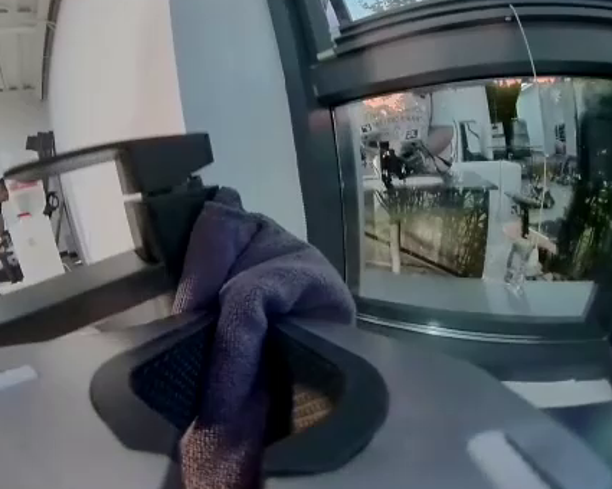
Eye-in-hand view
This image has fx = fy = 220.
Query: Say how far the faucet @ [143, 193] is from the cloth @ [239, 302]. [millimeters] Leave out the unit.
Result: 65
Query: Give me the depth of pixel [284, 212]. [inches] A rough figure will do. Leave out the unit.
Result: 14
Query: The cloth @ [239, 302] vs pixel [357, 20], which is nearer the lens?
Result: cloth @ [239, 302]
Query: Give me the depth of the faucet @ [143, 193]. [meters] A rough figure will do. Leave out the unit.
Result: 0.07
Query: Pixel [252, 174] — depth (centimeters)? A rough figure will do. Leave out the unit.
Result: 28
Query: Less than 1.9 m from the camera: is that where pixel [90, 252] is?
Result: yep
